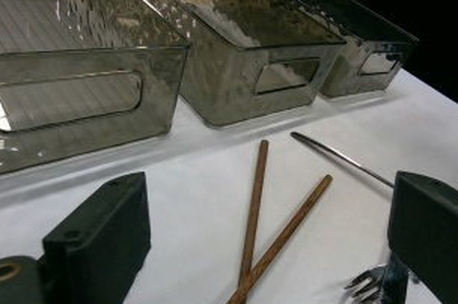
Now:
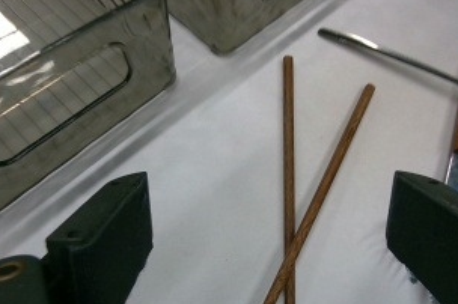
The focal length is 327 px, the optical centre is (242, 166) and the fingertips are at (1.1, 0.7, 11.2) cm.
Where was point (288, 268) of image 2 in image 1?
[240, 296]
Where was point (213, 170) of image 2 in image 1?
[184, 204]
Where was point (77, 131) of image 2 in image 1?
[70, 139]
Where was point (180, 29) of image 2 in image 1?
[182, 102]
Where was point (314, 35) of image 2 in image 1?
[287, 134]
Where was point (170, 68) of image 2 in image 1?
[167, 121]
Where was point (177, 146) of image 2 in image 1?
[156, 178]
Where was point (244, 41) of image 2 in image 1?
[232, 123]
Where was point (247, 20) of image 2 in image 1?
[237, 108]
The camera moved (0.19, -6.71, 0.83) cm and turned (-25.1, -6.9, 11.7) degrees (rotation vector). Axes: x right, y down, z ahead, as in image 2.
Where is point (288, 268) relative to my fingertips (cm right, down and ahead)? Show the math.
Match in image 1: (240, 296)
Lens distortion: small
With the camera's turn undone = (240, 296) rotated by (25.1, 6.9, -11.7) degrees = (289, 142)
Parallax in y = 142 - 268 = -126 px
Pixels from centre = 142 - 166 = -24 px
Depth = (focal length * move down - pixels from centre * move ahead) / parallax = (327 * (-6.71) - (-24) * 0.83) / (-126) = (-2194.17 - (-19.92)) / (-126) = -2174.25 / (-126) = 17.3 cm
Right of the camera = (x - centre x) * depth / focal length = (288 - 242) * 17.3 / 327 = 2.4 cm
Down from the camera = (y - centre y) * depth / focal length = (268 - 166) * 17.3 / 327 = 5.4 cm
From the fingertips = (right, down, depth) - fingertips = (2.4, 5.4, 17.3) - (1.1, 0.7, 11.2) = (1.3, 4.7, 6.1) cm
Is that point where the fingertips would close? no
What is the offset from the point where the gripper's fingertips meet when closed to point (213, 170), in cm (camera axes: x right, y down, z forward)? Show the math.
Match in image 1: (184, 204)
Lens distortion: small
With the camera's turn undone = (184, 204) rotated by (25.1, 6.9, -11.7) degrees = (217, 66)
Parallax in y = 66 - 170 = -104 px
Pixels from centre = 66 - 166 = -100 px
Depth = (focal length * move down - pixels from centre * move ahead) / parallax = (327 * (-6.71) - (-100) * 0.83) / (-104) = (-2194.17 - (-83)) / (-104) = -2111.17 / (-104) = 20.3 cm
Right of the camera = (x - centre x) * depth / focal length = (213 - 242) * 20.3 / 327 = -1.8 cm
Down from the camera = (y - centre y) * depth / focal length = (170 - 166) * 20.3 / 327 = 0.2 cm
From the fingertips = (right, down, depth) - fingertips = (-1.8, 0.2, 20.3) - (1.1, 0.7, 11.2) = (-2.9, -0.5, 9.1) cm
Is that point where the fingertips would close? no
